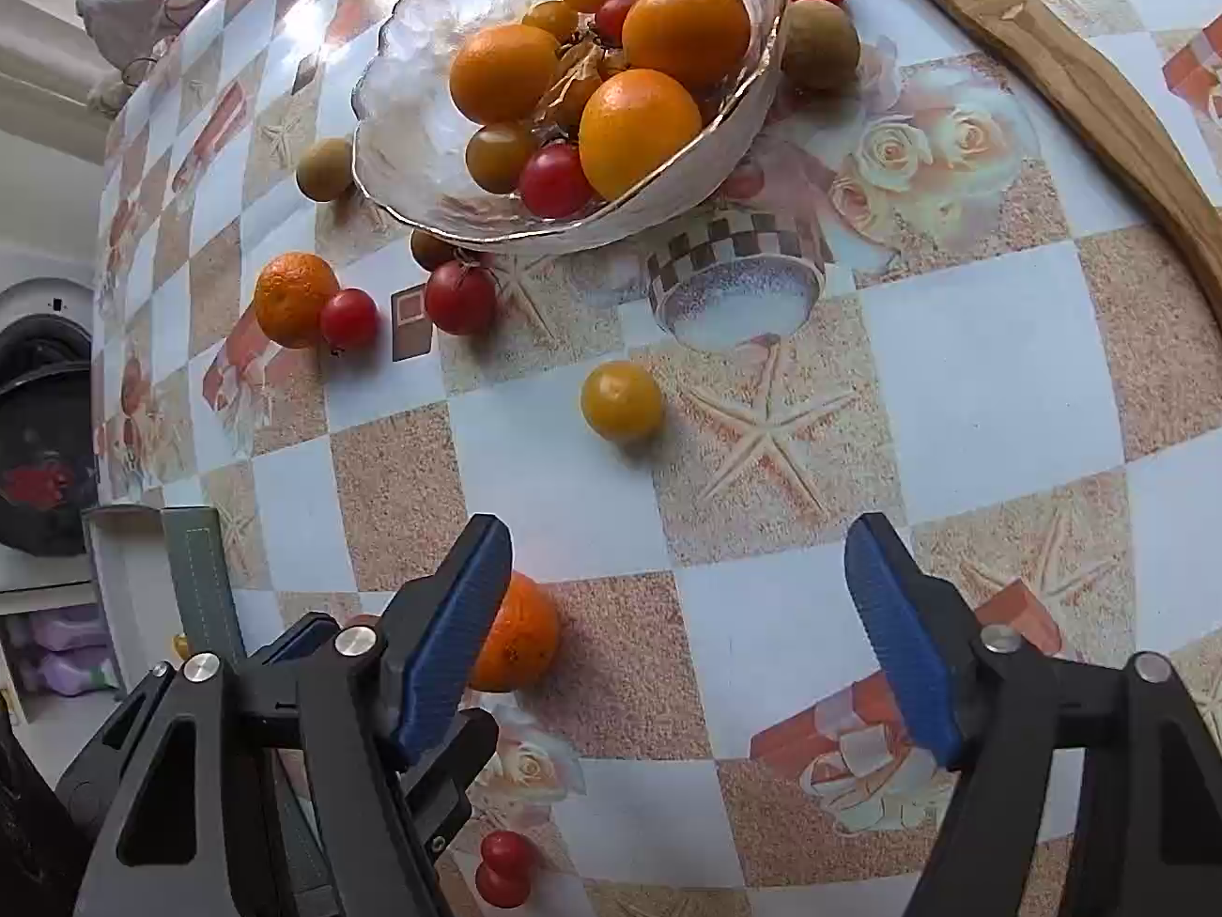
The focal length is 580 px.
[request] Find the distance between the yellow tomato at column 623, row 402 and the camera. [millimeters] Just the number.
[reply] 144
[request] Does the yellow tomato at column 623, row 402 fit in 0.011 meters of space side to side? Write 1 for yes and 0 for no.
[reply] 0
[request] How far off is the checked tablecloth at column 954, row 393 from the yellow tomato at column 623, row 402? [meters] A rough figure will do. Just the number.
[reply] 0.09
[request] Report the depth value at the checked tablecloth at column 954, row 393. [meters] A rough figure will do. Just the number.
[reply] 0.14
